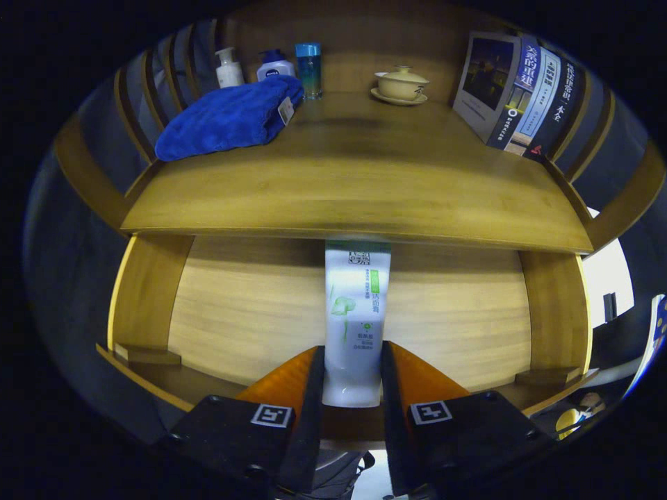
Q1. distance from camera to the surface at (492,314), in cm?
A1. About 24 cm.

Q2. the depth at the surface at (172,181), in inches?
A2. About 9 in.

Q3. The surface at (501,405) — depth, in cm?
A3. About 4 cm.

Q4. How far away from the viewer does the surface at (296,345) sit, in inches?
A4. About 9 in.

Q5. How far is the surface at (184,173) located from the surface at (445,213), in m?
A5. About 0.29 m.

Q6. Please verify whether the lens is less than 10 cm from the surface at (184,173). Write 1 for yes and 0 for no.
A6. 0

